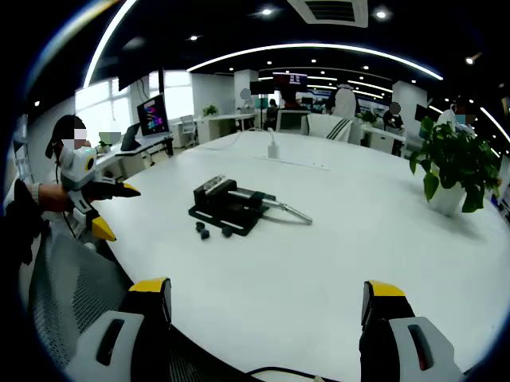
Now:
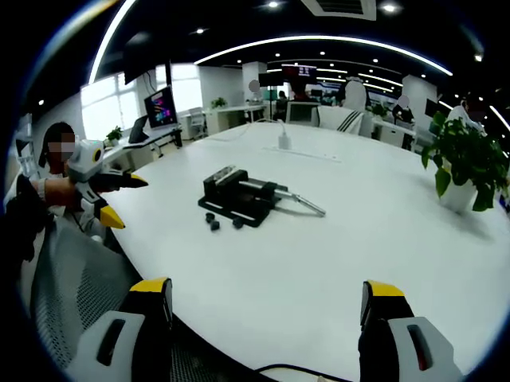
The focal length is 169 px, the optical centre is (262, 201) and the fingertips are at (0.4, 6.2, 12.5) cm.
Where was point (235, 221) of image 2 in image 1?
[224, 230]
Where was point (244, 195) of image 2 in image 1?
[233, 204]
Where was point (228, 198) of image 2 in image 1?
[217, 208]
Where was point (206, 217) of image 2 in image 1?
[196, 226]
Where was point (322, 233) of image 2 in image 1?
[311, 240]
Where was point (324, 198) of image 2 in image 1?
[313, 206]
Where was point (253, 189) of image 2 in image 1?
[241, 199]
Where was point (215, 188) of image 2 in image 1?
[205, 197]
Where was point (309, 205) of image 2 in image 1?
[296, 214]
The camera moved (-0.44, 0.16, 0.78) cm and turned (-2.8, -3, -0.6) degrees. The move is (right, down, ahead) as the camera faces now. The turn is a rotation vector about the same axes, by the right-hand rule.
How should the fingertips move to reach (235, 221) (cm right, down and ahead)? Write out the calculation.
In image 1: (224, 230)
Lens distortion: small
With the camera's turn undone = (224, 230) rotated by (2.8, 3, 0.6) degrees = (233, 221)
Shift in x = 233 - 235 = -2 px, too small to triangulate
Estimated depth ≈ 27.8 cm
Right of the camera ≈ -4.6 cm
Down from the camera ≈ 3.3 cm
From the fingertips = (right, down, depth) - fingertips = (-4.6, 3.3, 27.8) - (0.4, 6.2, 12.5) = (-5.0, -2.9, 15.3) cm
Would closing now pinch that exact spot? no
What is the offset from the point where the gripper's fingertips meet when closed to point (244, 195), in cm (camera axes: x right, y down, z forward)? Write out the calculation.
In image 1: (233, 204)
Lens distortion: small
With the camera's turn undone = (233, 204) rotated by (2.8, 3, 0.6) degrees = (242, 195)
Shift in x = 242 - 244 = -2 px, too small to triangulate
Estimated depth ≈ 31.2 cm
Right of the camera ≈ -3.5 cm
Down from the camera ≈ -1.2 cm
From the fingertips = (right, down, depth) - fingertips = (-3.5, -1.2, 31.2) - (0.4, 6.2, 12.5) = (-3.9, -7.4, 18.7) cm
Would closing now pinch that exact spot? no
